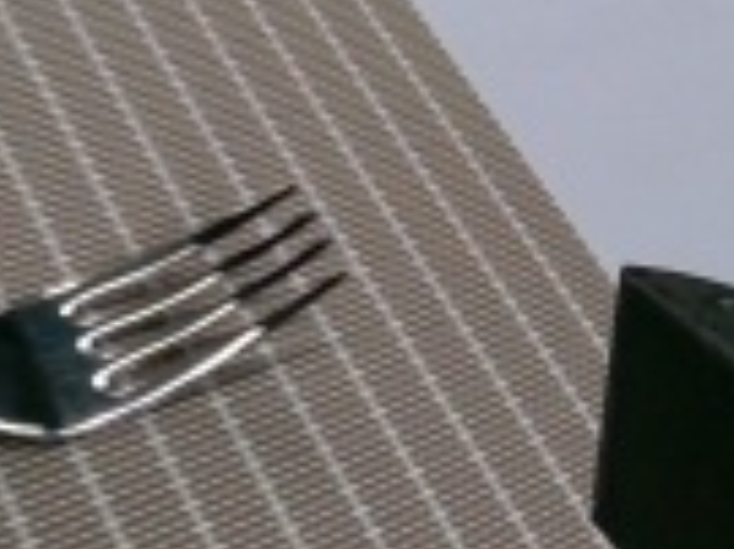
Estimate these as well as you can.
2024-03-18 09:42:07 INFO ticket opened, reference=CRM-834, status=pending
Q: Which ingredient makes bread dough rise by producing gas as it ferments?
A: Yeast
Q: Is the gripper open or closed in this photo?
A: It's not possible to tell, because no pair of gripper fingers can be clearly made out.
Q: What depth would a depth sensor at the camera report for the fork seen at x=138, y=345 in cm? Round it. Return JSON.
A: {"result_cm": 18}
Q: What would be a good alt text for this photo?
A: A shiny metal fork rests on a striped woven mat, with a dark object at the right edge.
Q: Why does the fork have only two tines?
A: The fork actually has four tines, not two.
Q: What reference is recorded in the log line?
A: CRM-834
